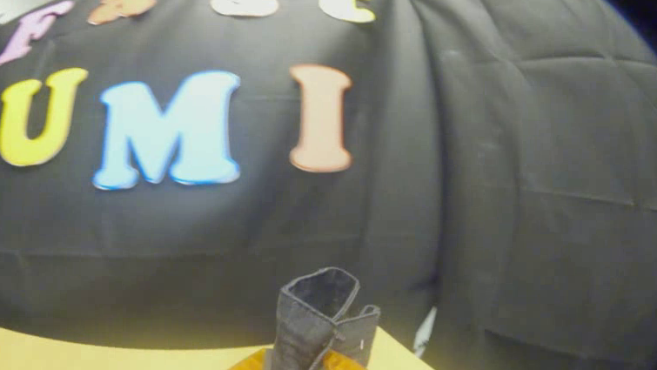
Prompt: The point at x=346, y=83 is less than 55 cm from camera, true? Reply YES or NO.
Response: NO

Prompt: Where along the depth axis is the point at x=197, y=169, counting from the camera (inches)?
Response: 24.1 in

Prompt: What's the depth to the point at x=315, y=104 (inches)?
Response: 28.7 in

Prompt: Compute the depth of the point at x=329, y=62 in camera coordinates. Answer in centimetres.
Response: 76.1 cm

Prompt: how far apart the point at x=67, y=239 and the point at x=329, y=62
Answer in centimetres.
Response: 87.5 cm

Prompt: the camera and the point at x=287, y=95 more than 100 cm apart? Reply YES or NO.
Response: NO

